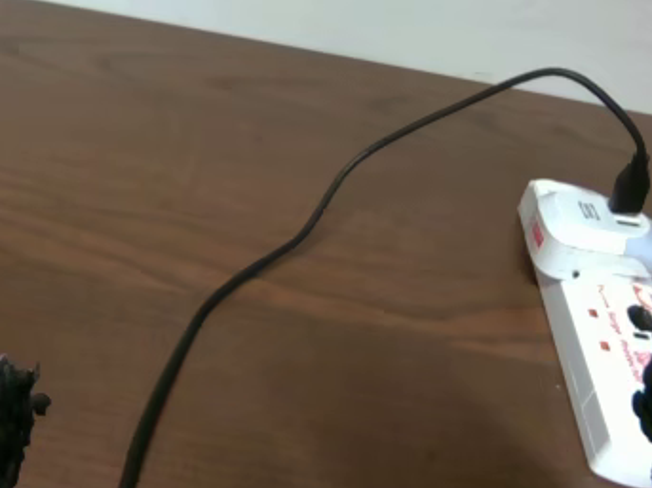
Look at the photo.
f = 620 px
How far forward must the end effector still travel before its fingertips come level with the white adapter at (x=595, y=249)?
21.1 cm

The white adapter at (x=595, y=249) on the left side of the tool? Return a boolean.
False

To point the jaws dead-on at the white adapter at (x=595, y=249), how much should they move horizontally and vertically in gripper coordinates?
Right: 14.6 cm, down: 9.6 cm

